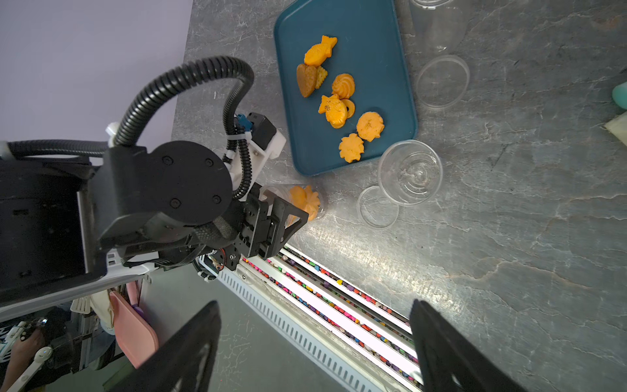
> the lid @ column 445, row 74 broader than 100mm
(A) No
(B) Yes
(A) No
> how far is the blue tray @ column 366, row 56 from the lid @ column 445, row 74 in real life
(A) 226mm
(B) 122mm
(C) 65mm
(B) 122mm
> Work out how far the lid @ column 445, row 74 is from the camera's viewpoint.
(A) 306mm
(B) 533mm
(A) 306mm
